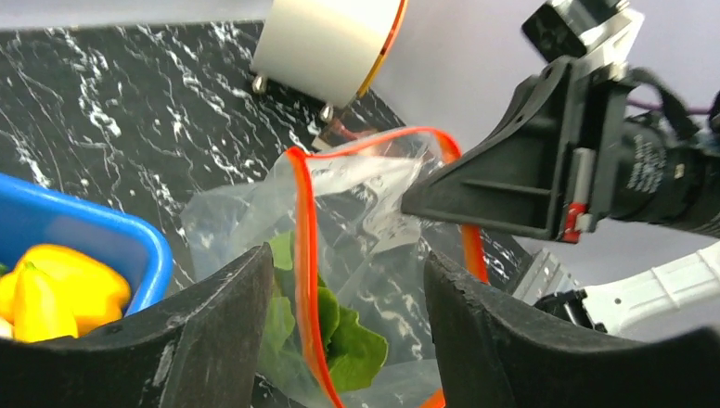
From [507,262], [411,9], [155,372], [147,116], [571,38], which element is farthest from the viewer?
[411,9]

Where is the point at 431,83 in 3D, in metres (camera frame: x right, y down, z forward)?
(0.150, -0.251, 0.840)

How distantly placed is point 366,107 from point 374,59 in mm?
230

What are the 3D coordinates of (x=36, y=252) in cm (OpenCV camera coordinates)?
(-23.7, 3.6, 28.5)

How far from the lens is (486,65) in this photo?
2.499 ft

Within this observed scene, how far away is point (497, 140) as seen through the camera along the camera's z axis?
0.222 m

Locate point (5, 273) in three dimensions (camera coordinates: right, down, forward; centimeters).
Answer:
(-29.4, 5.7, 32.1)

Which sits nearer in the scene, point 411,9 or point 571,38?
point 571,38

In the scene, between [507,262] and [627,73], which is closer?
[627,73]

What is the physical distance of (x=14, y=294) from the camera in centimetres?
24.8

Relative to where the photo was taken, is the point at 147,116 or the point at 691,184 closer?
the point at 691,184

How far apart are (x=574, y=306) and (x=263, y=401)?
0.391 m

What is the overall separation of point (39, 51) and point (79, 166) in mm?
195

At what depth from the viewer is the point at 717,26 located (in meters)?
0.560

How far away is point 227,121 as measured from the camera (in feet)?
1.970

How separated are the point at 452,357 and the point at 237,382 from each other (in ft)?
0.187

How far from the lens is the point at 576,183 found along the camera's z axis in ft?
0.688

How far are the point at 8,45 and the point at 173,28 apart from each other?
0.783ft

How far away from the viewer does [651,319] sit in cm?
47.3

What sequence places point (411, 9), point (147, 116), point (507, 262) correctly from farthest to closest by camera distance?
point (411, 9)
point (507, 262)
point (147, 116)

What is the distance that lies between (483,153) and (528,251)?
0.651 metres

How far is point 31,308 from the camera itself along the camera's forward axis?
0.244m

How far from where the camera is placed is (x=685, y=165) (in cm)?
21.8
